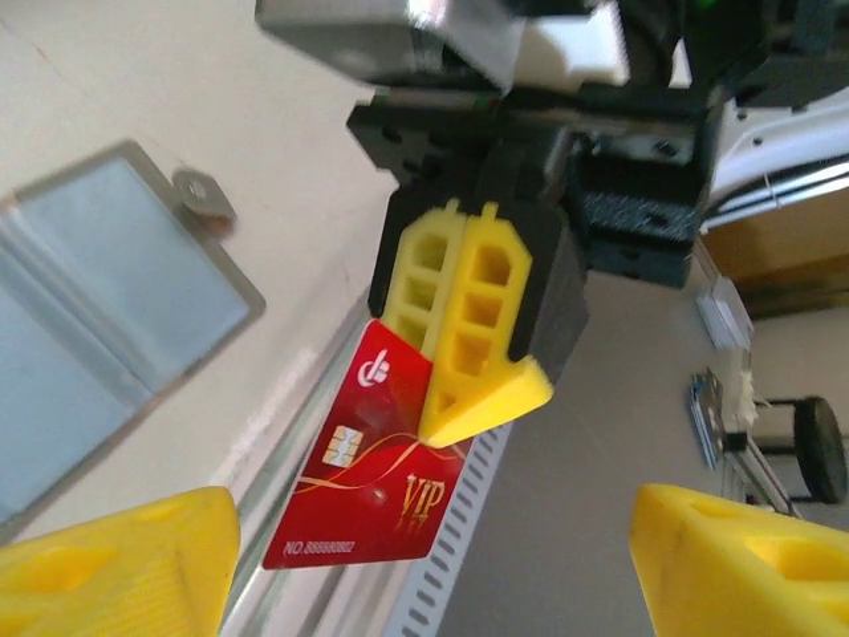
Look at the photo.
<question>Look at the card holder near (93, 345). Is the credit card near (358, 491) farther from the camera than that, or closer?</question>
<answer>closer</answer>
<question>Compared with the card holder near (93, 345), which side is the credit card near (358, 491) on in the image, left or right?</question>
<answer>right</answer>
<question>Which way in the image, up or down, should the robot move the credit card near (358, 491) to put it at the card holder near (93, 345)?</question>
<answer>up</answer>
